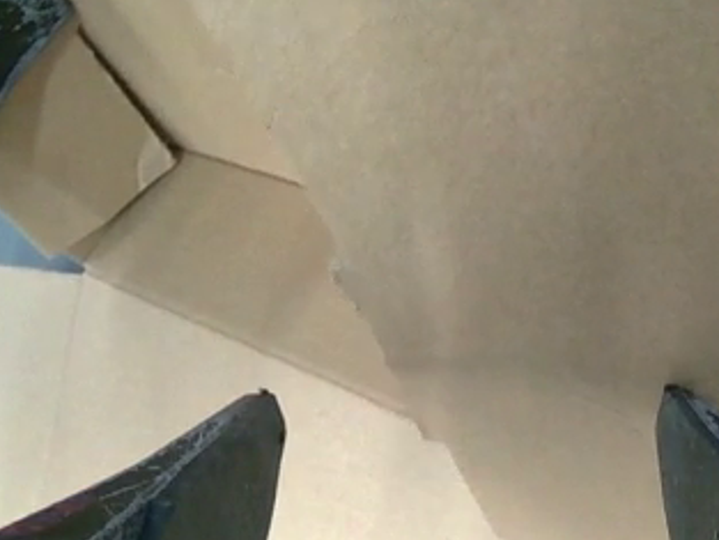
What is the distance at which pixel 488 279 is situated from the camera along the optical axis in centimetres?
14.4

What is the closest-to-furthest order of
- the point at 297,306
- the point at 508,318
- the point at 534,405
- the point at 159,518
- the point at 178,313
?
1. the point at 159,518
2. the point at 508,318
3. the point at 534,405
4. the point at 297,306
5. the point at 178,313

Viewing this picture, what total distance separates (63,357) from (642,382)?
0.265 m

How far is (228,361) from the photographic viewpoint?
32.9 centimetres

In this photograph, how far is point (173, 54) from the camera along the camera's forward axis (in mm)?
290

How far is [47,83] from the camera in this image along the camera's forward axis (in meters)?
0.310

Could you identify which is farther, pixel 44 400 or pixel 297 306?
pixel 44 400

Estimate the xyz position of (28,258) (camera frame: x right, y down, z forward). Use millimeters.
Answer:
(-137, -5, 400)

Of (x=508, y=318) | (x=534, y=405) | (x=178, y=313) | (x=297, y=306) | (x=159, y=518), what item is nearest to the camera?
(x=159, y=518)

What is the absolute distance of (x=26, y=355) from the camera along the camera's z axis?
1.212ft

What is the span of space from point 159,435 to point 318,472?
2.73 inches

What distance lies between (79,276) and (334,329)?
114mm

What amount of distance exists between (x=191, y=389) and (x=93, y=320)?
0.166ft

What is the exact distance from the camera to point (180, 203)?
347 mm

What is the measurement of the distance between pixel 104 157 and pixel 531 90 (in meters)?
0.254

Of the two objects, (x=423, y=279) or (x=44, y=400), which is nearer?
(x=423, y=279)

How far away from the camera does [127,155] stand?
1.119 ft

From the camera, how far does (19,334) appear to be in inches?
14.65

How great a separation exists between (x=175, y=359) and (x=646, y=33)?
0.270 meters

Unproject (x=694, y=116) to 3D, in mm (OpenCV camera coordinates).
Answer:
(39, -18, 100)

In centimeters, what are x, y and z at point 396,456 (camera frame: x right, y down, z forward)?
(1.2, 5.9, 28.8)

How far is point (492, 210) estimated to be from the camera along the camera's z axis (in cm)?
12.9

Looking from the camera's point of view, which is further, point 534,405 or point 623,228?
point 534,405
